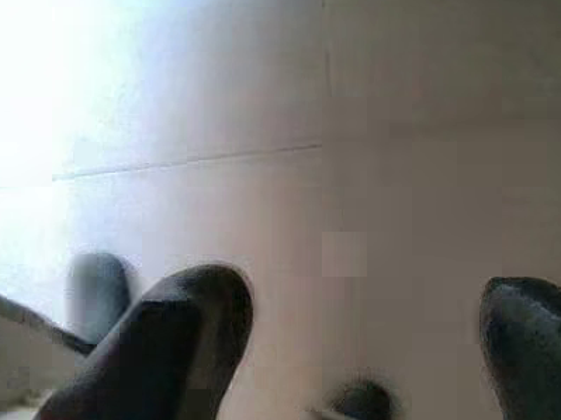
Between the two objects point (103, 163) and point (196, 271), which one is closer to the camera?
point (196, 271)

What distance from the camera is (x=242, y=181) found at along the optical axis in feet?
2.177

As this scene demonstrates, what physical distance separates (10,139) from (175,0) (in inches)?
10.35

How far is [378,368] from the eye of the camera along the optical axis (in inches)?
23.46

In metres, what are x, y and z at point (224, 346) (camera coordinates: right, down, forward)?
(-0.008, 0.021, 0.086)

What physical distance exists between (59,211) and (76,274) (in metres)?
0.110

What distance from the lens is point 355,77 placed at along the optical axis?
26.56 inches

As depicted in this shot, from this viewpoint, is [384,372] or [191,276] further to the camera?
[384,372]

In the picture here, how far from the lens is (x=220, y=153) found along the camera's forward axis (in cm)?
67.4

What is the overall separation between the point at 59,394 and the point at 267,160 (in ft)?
1.982

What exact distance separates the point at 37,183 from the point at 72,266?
0.111m

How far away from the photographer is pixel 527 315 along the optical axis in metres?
0.079

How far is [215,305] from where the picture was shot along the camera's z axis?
3.20 inches

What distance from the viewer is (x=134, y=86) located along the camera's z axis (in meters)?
0.710

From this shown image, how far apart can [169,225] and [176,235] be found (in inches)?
0.59

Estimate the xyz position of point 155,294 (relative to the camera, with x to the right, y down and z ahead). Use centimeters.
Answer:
(-1.7, 1.2, 7.8)

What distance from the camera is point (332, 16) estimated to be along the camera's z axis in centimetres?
70.1

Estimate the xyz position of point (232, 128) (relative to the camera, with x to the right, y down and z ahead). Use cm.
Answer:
(-5.5, -9.4, 67.6)

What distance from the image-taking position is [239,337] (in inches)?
3.83

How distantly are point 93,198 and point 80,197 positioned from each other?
15mm
